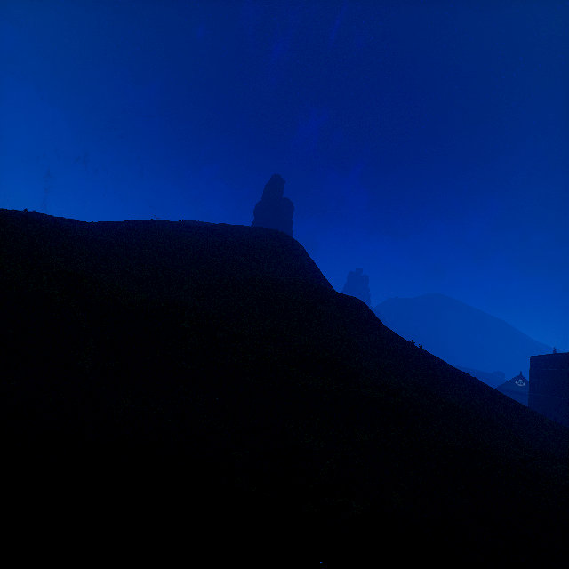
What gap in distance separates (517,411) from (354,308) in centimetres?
1729

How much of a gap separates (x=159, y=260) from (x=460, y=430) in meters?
27.5

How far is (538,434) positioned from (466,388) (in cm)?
611

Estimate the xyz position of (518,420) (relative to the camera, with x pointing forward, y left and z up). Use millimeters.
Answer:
(24609, -20264, -11728)

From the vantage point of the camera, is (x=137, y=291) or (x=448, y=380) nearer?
(x=137, y=291)

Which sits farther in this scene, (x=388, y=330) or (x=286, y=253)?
(x=286, y=253)

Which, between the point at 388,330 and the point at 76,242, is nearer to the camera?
the point at 76,242

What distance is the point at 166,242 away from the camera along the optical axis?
109 ft

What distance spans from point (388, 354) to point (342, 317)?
20.2 feet

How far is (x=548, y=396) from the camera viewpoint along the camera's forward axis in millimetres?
42656

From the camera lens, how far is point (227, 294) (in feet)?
77.7

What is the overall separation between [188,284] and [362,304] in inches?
741

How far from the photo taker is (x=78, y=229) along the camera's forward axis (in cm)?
2780

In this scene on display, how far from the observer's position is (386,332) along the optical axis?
31.0 m

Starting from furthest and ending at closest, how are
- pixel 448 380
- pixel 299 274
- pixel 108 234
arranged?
pixel 299 274 > pixel 108 234 > pixel 448 380

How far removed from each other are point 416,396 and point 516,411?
45.6ft

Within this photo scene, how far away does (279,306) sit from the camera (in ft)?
76.6

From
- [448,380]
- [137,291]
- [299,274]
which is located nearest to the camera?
[137,291]

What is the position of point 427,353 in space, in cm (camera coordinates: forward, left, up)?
(3272, -1641, -792)

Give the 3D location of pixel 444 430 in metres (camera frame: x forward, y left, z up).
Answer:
(16.80, -9.47, -8.63)

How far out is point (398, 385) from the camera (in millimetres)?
21203

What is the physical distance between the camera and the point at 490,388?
3011cm

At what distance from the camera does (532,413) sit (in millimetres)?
26531
